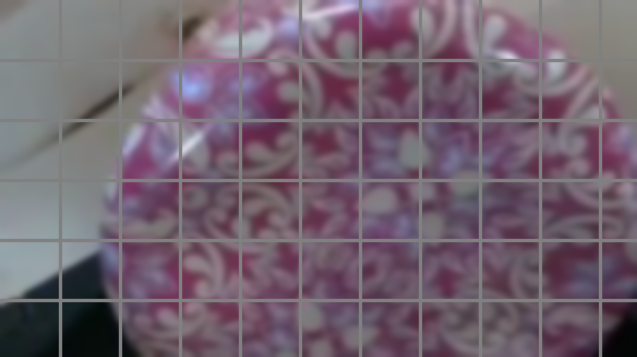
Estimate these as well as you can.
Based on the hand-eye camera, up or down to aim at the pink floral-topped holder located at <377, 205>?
up
